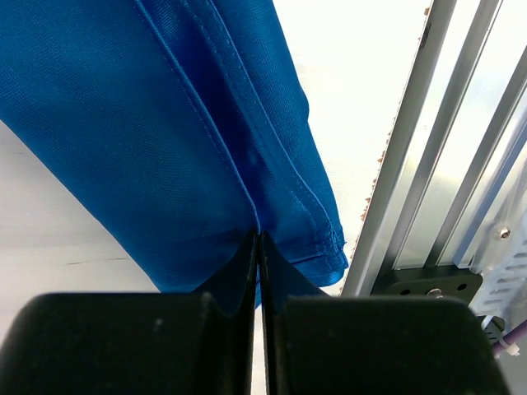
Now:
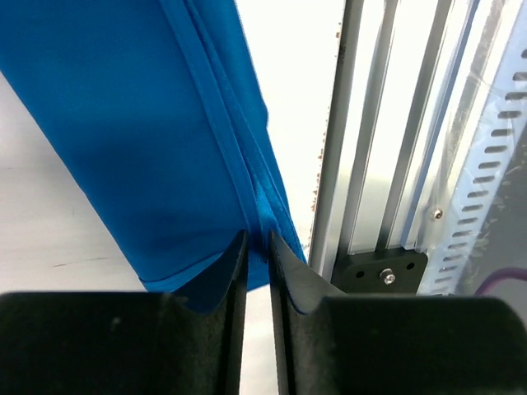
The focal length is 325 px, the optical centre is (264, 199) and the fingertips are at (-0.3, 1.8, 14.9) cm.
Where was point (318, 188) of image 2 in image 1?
[371, 196]
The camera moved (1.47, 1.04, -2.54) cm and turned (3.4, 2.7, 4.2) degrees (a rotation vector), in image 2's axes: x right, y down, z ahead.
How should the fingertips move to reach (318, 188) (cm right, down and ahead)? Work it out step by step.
Same point in image 1: (371, 196)
Lens distortion: small
Without the rotation = (371, 196) rotated by (-3.4, -2.7, -4.2) degrees = (355, 208)
Parallax in x = 355 − 318 = 37 px
Pixels from centre = 355 − 264 = 91 px
Depth = (focal length × move right − pixels from centre × move ahead) / parallax = (325 × 1.47 − 91 × (-2.54)) / 37 = (477.75 − (-231.14)) / 37 = 708.89 / 37 = 19.2 cm
Right of the camera = (x − centre x) × depth / focal length = (318 − 264) × 19.2 / 325 = 3.2 cm
Down from the camera = (y − centre y) × depth / focal length = (188 − 199) × 19.2 / 325 = -0.6 cm
From the fingertips = (right, down, depth) − fingertips = (3.2, -0.6, 19.2) − (-0.3, 1.8, 14.9) = (3.5, -2.4, 4.3) cm
Would closing now pinch that exact spot? no
